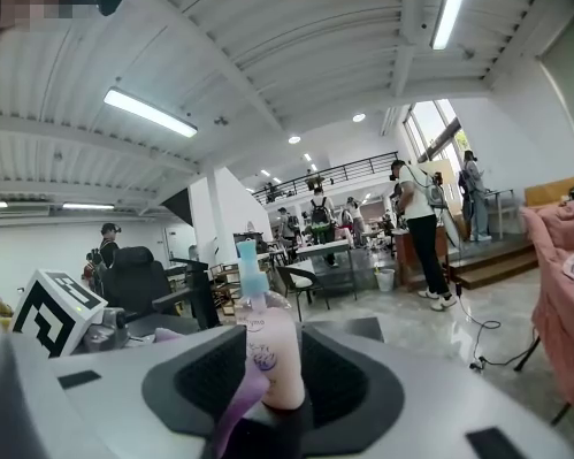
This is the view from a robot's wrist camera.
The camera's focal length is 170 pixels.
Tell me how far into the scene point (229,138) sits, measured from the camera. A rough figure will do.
~111 in

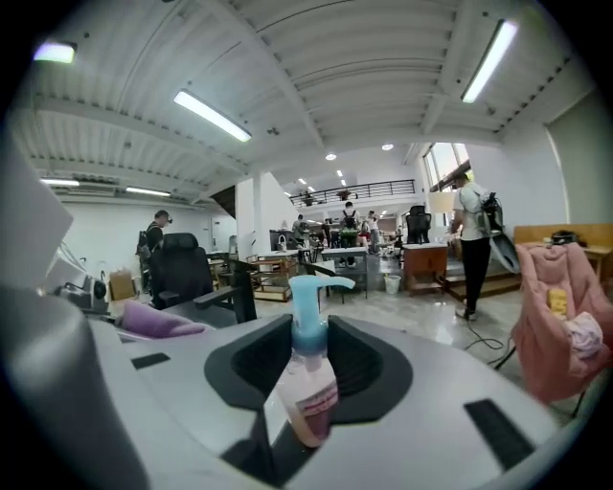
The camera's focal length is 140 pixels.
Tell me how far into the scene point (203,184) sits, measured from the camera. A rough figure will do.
~140 in

